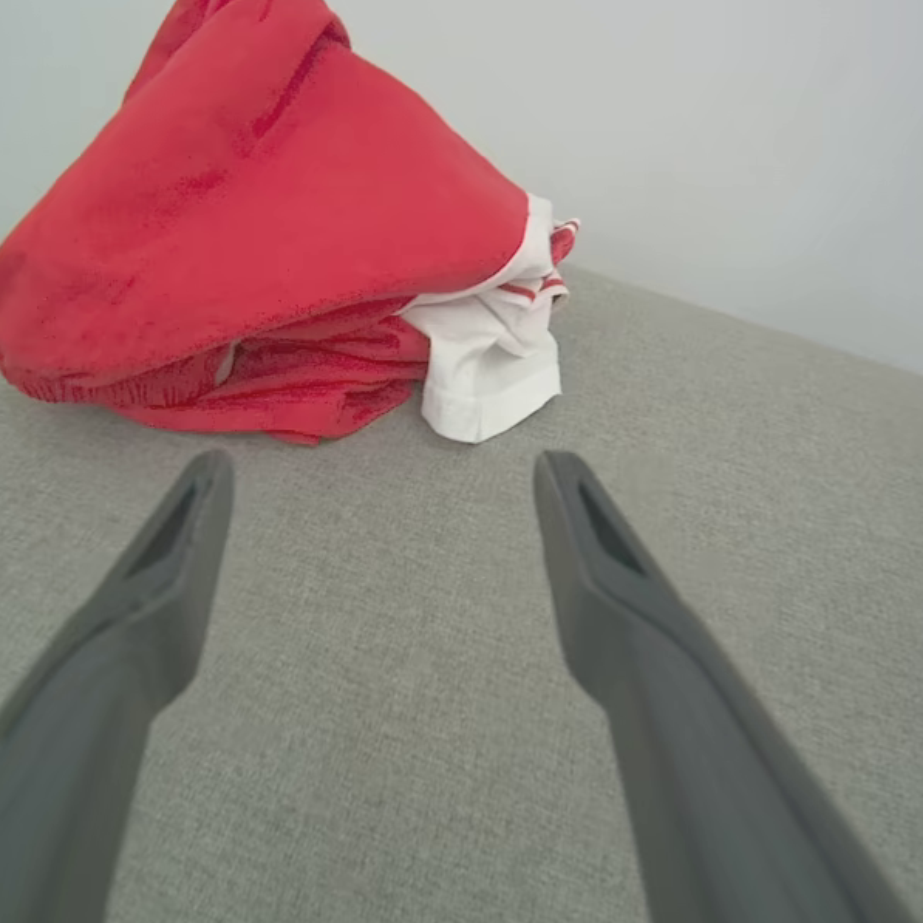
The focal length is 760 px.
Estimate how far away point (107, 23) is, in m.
0.639
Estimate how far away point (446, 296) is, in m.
0.286
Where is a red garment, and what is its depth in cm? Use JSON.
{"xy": [277, 201], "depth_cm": 27.0}
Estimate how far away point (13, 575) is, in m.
0.232
